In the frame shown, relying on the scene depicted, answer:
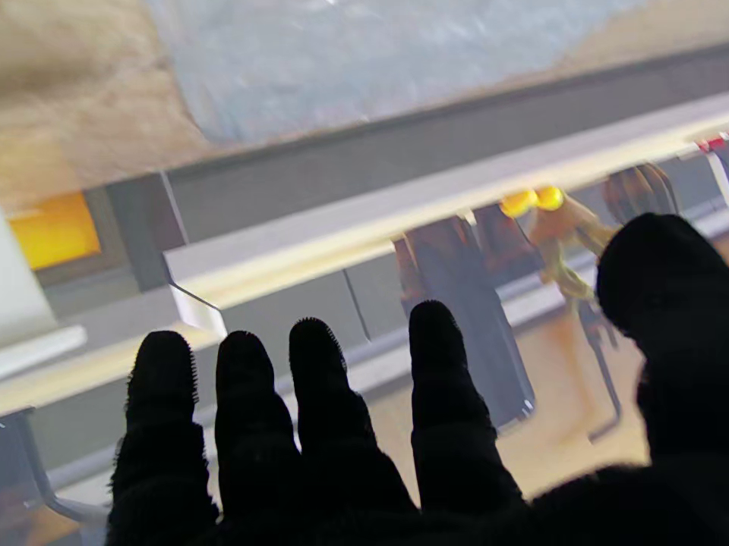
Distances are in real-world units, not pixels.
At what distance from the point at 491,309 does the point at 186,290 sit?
339 millimetres

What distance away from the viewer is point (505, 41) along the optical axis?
1.203ft

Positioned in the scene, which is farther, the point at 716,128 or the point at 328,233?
the point at 716,128

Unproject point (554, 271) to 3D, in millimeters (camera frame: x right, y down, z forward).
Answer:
(239, -2, 530)

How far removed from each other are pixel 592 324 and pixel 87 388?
1.865 ft

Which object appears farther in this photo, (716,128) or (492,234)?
(716,128)

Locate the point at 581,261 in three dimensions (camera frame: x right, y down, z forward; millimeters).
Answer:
(279, -15, 544)

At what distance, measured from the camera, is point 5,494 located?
339 mm

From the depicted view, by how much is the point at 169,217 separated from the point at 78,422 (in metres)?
0.206

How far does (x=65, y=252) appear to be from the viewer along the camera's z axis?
376 millimetres

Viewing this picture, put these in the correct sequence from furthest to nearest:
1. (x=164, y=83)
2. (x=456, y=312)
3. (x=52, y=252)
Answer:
(x=456, y=312) → (x=52, y=252) → (x=164, y=83)

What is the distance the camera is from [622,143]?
23.73 inches

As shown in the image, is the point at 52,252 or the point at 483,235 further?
the point at 483,235

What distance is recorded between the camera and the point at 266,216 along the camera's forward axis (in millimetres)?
438

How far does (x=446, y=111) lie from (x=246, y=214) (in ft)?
0.931

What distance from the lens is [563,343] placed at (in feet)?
1.701

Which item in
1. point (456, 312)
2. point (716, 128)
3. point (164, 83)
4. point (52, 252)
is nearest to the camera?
point (164, 83)

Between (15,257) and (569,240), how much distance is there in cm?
56.0

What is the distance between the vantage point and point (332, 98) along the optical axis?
369 mm

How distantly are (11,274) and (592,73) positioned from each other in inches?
28.10

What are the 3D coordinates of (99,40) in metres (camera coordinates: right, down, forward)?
(-0.123, -0.108, 0.187)

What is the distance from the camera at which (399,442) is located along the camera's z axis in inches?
17.36

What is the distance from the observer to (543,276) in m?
0.524
